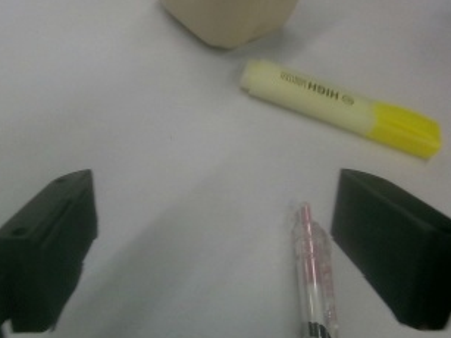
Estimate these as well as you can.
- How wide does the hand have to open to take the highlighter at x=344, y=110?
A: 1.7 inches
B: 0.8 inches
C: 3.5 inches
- B
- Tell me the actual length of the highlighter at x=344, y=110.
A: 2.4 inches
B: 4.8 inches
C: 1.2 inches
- B
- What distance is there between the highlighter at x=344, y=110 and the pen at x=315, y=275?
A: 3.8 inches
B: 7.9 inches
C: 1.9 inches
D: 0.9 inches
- A
